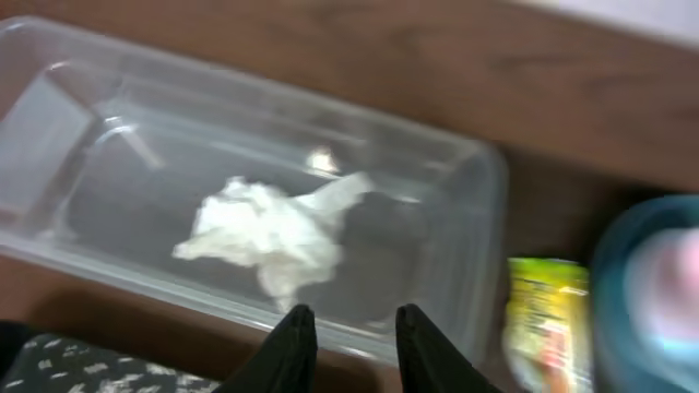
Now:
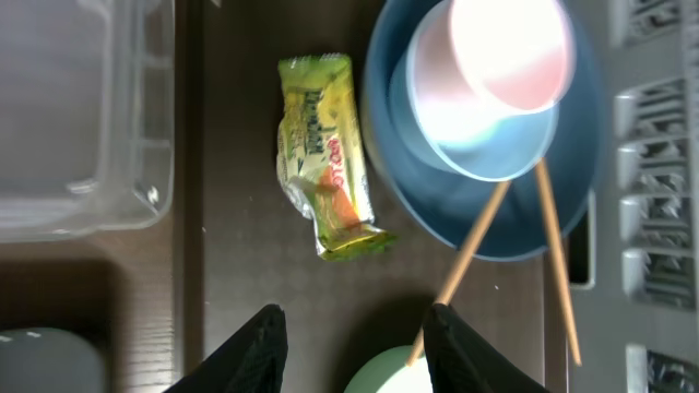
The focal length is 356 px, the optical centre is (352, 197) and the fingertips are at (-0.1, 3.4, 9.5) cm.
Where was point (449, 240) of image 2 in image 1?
out of view
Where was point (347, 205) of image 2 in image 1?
[564, 389]
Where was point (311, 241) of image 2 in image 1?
out of view
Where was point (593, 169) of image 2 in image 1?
out of view
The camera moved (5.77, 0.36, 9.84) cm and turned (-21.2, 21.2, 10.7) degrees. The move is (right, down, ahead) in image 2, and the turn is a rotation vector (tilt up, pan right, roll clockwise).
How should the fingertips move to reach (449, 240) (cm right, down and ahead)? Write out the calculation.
In image 1: out of view, so can't triangulate
Depth: about 21.4 cm
Right of the camera = (x - centre x) * depth / focal length = (449 - 352) * 21.4 / 356 = 5.8 cm
Down from the camera = (y - centre y) * depth / focal length = (240 - 197) * 21.4 / 356 = 2.6 cm
From the fingertips = (right, down, depth) - fingertips = (5.8, 2.6, 21.4) - (-0.1, 3.4, 9.5) = (5.9, -0.8, 11.9) cm
Would the fingertips close on that exact spot? no
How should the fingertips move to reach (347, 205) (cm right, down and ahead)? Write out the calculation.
In image 1: (564, 389)
Lens distortion: small
With the camera's turn undone = (564, 389) rotated by (21.2, -21.2, -10.7) degrees = (414, 206)
Disparity in x = 414 - 347 = 67 px
Pixels from centre = 414 - 352 = 62 px
Depth = (focal length * move right - pixels from centre * move ahead) / disparity = (356 * 5.77 - 62 * 9.84) / 67 = (2054.12 - 610.08) / 67 = 1444.04 / 67 = 21.6 cm
Right of the camera = (x - centre x) * depth / focal length = (347 - 352) * 21.6 / 356 = -0.3 cm
Down from the camera = (y - centre y) * depth / focal length = (205 - 197) * 21.6 / 356 = 0.5 cm
From the fingertips = (right, down, depth) - fingertips = (-0.3, 0.5, 21.6) - (-0.1, 3.4, 9.5) = (-0.2, -2.9, 12.1) cm
Would the fingertips close on that exact spot? no
